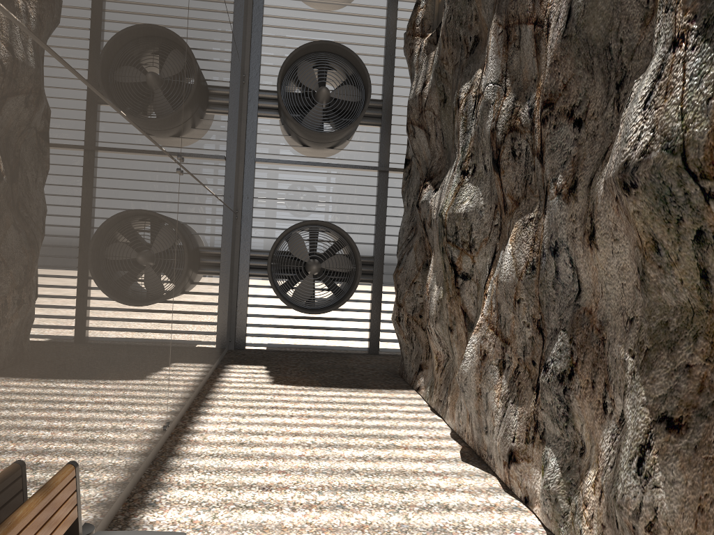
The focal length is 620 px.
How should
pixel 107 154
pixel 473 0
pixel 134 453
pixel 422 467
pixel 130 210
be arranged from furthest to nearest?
pixel 473 0 → pixel 422 467 → pixel 134 453 → pixel 130 210 → pixel 107 154

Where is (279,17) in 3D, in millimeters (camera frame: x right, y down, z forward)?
(-1460, -4735, 11714)

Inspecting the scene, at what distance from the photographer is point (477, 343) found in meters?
5.56

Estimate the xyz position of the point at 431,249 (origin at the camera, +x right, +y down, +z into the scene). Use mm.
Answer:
(1040, -247, 8582)

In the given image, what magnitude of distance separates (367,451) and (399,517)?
1.46 metres

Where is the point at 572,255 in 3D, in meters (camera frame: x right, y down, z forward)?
(1.43, -0.08, 4.09)

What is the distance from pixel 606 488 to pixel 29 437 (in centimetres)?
289

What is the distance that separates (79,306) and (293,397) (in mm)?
5030

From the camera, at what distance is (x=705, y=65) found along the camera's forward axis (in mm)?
2645

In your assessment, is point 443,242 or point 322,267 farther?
point 322,267

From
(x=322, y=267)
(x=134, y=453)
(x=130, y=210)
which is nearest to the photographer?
(x=130, y=210)

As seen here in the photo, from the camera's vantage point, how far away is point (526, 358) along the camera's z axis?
490 centimetres

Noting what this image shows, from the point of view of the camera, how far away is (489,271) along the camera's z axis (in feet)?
19.2

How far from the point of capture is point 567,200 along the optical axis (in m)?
4.10

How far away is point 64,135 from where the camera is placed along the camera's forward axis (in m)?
2.72

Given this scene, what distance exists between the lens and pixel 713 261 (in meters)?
2.73

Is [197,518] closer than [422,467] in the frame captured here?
Yes

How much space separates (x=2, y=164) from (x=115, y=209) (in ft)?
4.66

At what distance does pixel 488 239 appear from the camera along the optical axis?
5.91m

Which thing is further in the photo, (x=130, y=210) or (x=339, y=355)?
(x=339, y=355)

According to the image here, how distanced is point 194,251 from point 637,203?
15.6ft

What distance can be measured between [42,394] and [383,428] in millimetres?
4401

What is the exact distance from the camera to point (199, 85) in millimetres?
6378
